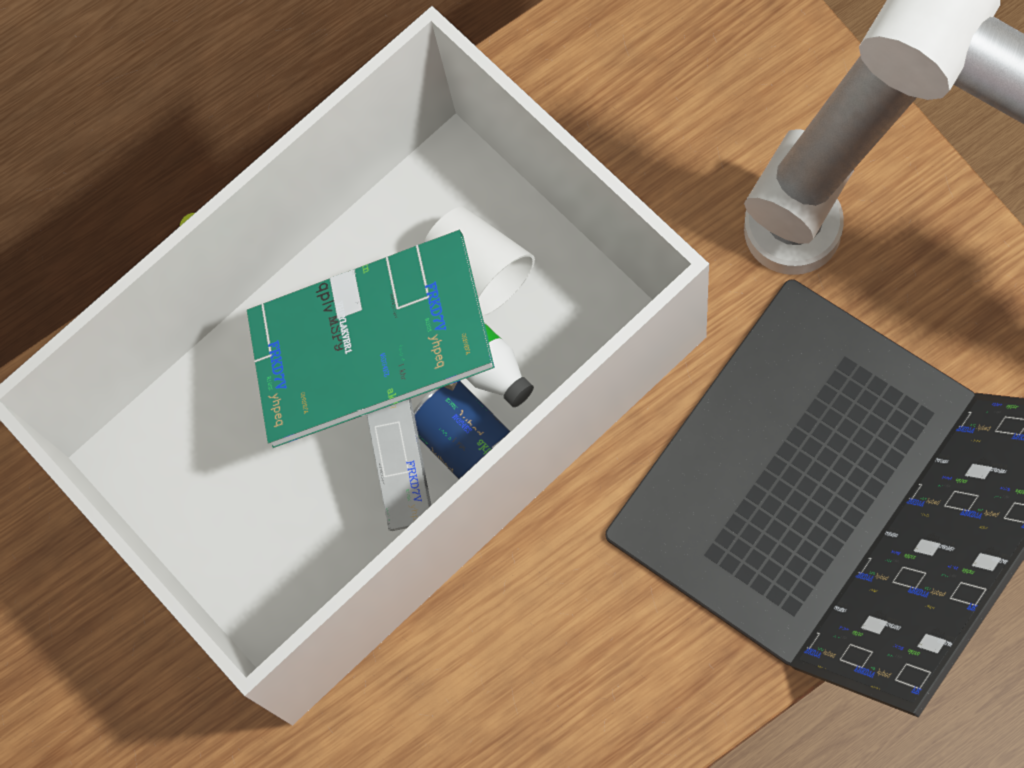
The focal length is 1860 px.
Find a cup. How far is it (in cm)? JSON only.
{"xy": [488, 257], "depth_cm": 195.8}
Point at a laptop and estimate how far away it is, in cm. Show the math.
Location: (838, 503)
Endpoints: (751, 640), (933, 367)
Span in the image = √((933 − 751)² + (640 − 367)²) = 328 px
Physical span ≈ 34.9 cm
Depth = focal length × physical span ÷ span in the image = 1860 × 34.9 ÷ 328 = 197.9 cm
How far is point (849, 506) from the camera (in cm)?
192.4
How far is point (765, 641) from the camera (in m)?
1.890
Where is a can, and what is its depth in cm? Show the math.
Location: (457, 427)
Endpoints: (431, 451), (480, 401)
Span in the image = √((480 − 431)² + (451 − 401)²) = 70 px
Physical span ≈ 7.3 cm
Depth = focal length × physical span ÷ span in the image = 1860 × 7.3 ÷ 70 = 194.0 cm
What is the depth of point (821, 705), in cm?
264.0
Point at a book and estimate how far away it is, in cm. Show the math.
Location: (368, 339)
Endpoints: (257, 378), (478, 298)
Span in the image = √((478 − 257)² + (378 − 298)²) = 235 px
Physical span ≈ 24.4 cm
Depth = focal length × physical span ÷ span in the image = 1860 × 24.4 ÷ 235 = 193.1 cm
